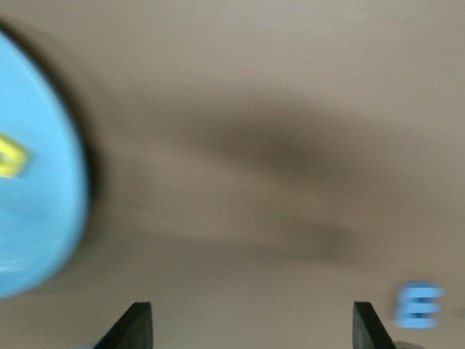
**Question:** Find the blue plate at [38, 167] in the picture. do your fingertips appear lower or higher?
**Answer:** Lower.

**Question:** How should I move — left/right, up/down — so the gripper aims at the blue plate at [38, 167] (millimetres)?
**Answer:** 141 millimeters left, then 66 millimeters up.

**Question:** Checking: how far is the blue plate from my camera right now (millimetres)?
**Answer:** 217 millimeters.

